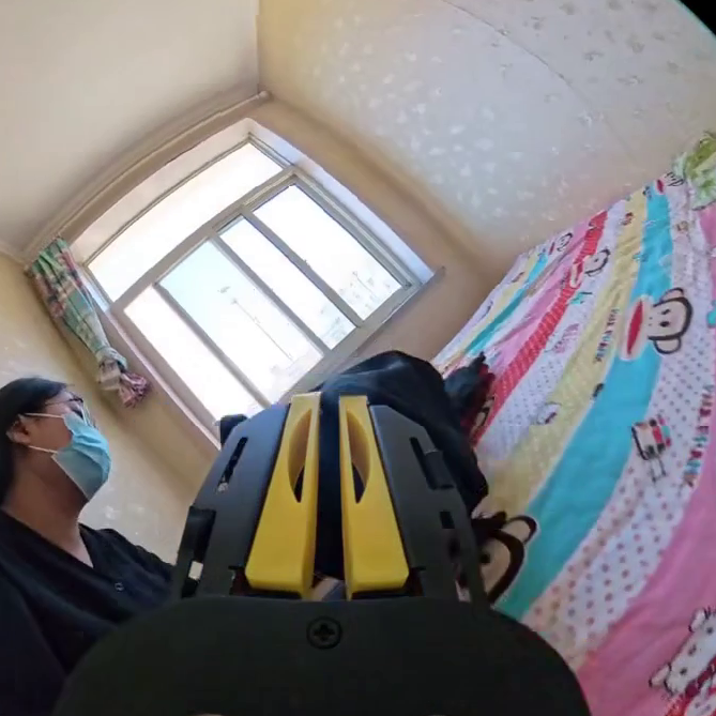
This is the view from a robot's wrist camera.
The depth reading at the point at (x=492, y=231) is 4.9 ft.
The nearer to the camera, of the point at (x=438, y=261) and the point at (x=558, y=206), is the point at (x=558, y=206).
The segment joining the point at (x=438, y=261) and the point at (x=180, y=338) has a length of 5.2 ft.
